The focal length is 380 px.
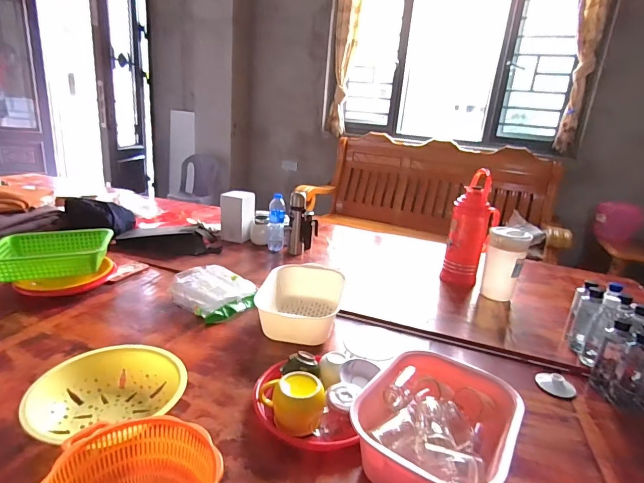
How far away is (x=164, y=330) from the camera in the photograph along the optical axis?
97.6 centimetres

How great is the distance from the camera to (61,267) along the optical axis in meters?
1.106

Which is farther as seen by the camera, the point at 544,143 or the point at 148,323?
the point at 544,143

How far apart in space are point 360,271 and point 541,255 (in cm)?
105.1

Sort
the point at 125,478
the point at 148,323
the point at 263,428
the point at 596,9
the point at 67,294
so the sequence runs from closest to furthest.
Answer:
the point at 125,478, the point at 263,428, the point at 148,323, the point at 67,294, the point at 596,9

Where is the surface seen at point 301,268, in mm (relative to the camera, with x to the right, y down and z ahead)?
(-63, 81, 1158)

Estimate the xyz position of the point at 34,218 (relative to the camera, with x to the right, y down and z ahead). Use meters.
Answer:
(-1.051, -0.084, 1.404)

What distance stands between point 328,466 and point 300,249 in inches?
38.40

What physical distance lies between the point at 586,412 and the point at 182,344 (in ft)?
2.994

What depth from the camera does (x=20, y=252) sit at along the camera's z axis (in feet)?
3.848

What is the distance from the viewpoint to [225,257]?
153.1 centimetres

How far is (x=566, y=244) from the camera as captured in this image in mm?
2016

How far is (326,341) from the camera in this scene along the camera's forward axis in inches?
38.44

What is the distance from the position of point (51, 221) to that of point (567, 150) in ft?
9.022

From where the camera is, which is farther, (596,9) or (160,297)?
(596,9)

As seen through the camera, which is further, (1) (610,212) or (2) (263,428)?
(1) (610,212)

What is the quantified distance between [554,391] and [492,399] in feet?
0.916

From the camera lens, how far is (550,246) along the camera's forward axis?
6.863 ft

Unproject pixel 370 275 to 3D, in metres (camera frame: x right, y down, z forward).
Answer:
(0.286, 0.197, 2.253)

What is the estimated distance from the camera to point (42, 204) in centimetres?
145.1

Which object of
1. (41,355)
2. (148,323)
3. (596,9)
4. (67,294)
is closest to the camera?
(41,355)

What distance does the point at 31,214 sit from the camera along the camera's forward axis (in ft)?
4.566

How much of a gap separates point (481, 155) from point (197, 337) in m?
2.380
